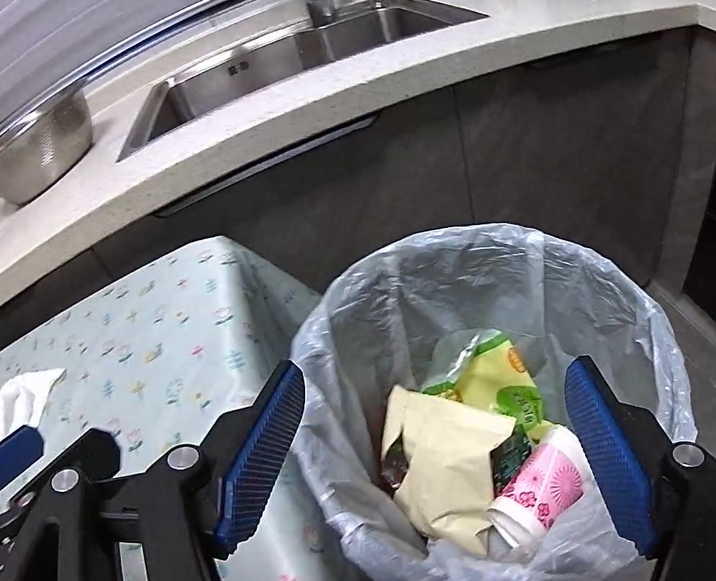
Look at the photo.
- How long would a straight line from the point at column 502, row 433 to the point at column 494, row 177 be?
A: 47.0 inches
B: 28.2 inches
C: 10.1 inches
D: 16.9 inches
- D
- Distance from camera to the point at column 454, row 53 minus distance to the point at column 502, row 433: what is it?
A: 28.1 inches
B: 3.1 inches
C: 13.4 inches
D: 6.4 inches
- D
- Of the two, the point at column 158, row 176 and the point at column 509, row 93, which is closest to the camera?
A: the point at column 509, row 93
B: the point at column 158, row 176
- B
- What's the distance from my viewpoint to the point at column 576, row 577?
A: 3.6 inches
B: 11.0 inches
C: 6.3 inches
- C
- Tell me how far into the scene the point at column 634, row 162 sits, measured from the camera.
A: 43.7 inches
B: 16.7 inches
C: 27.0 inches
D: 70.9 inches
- C
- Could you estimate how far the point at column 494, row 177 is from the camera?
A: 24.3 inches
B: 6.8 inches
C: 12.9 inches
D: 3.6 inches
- A
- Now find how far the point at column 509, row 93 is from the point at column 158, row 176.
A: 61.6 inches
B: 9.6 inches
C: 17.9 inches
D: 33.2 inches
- C
